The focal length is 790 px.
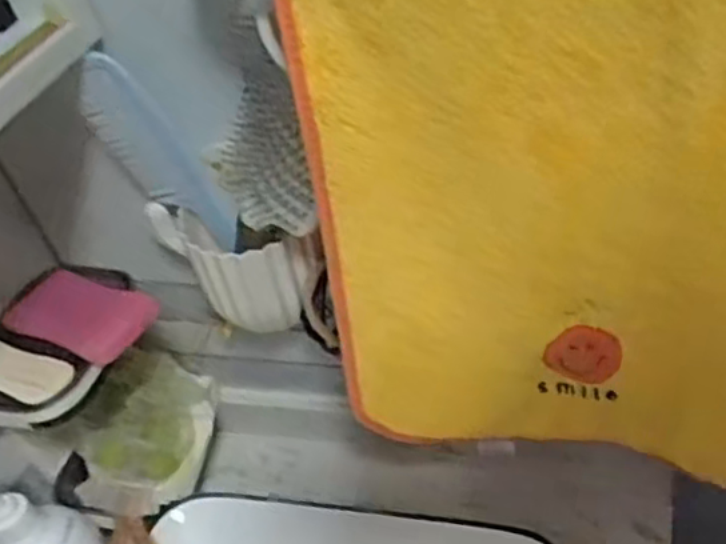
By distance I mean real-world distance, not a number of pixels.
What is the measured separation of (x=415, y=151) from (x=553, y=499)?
32.6cm

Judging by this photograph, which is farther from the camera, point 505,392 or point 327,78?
point 505,392

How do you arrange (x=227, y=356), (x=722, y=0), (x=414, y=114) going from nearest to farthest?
(x=722, y=0) → (x=414, y=114) → (x=227, y=356)

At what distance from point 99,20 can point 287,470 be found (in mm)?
379

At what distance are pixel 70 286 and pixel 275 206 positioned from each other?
17.6cm

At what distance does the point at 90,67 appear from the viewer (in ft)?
1.624

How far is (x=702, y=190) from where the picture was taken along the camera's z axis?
0.380m

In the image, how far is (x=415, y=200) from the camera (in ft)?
1.440

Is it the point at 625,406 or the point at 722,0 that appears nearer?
the point at 722,0

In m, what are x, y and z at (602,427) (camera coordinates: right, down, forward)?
(0.162, 0.105, 0.513)

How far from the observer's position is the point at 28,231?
0.626 metres

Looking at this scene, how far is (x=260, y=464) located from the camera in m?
0.705

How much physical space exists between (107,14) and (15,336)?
0.219m

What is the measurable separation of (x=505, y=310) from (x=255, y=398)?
30.2cm

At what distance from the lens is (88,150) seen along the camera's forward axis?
0.589 m

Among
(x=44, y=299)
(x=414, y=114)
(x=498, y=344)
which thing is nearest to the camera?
(x=414, y=114)

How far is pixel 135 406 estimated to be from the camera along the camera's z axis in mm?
631

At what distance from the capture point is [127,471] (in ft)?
1.949

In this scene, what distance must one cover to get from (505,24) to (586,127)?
6.2 cm

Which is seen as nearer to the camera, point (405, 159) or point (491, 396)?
point (405, 159)

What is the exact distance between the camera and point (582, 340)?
18.59 inches

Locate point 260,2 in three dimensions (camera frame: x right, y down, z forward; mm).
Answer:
(-46, -127, 408)

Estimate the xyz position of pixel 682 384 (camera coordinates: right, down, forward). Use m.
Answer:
(0.199, 0.069, 0.466)
